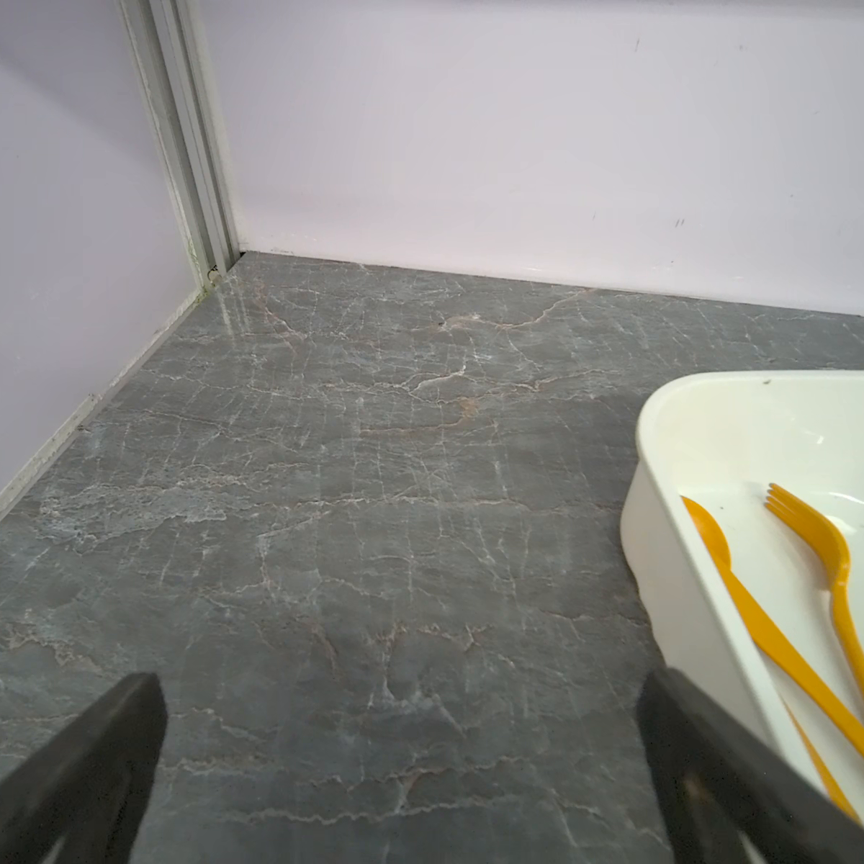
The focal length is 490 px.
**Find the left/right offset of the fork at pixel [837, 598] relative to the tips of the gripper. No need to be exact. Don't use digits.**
Eighteen centimetres to the right.

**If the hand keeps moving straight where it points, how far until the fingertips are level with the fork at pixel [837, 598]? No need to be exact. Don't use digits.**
Eight centimetres.

